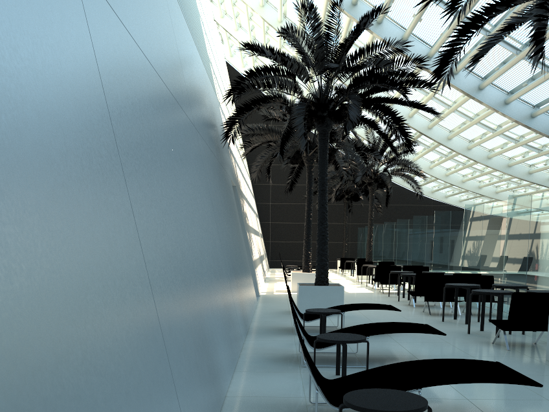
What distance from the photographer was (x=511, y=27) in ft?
29.3

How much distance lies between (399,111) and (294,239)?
14302 mm

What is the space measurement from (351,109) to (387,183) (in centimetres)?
1371

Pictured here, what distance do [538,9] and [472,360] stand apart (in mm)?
3691

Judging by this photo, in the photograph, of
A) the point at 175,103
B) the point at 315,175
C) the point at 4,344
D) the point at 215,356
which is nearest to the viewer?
the point at 4,344

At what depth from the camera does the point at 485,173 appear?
90.7ft

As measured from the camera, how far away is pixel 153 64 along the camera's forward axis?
5.92 meters

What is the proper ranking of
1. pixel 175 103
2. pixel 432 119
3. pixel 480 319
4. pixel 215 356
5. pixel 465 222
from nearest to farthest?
pixel 215 356, pixel 175 103, pixel 480 319, pixel 465 222, pixel 432 119

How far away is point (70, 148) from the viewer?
265 cm

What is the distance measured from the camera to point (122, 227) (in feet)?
10.4

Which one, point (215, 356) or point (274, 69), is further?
point (274, 69)

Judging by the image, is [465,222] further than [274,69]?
Yes

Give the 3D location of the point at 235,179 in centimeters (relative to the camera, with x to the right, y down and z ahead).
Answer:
(-116, -76, 1729)

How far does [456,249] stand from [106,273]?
15804 mm

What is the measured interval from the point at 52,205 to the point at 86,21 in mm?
1718

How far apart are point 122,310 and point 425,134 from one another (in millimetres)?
23719

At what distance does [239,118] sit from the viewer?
12.6 metres

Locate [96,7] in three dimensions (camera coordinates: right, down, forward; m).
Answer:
(-1.14, -1.24, 3.94)

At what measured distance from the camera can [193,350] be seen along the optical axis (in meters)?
4.36

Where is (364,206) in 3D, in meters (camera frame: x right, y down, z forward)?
(5.91, 0.11, 37.60)

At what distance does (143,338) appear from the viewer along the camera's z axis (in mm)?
3012

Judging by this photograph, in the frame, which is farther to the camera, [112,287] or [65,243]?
[112,287]

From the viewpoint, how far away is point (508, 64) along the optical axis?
16721mm
